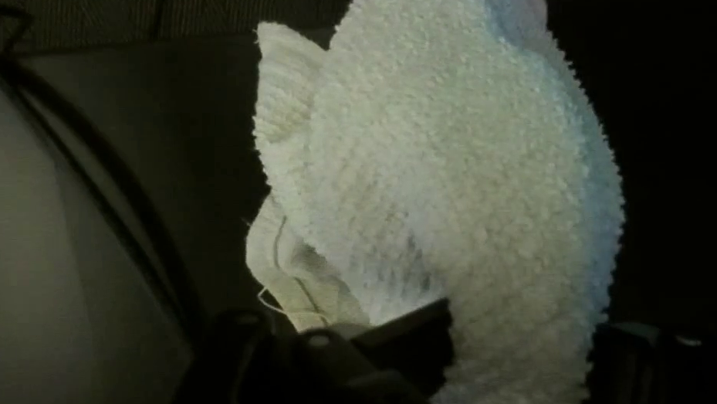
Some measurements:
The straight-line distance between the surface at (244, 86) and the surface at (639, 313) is 24 cm.
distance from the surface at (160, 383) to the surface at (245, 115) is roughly 15 cm
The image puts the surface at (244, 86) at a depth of 27 cm.
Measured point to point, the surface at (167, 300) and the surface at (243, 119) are 10 cm apart.
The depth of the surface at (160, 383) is 30 cm.
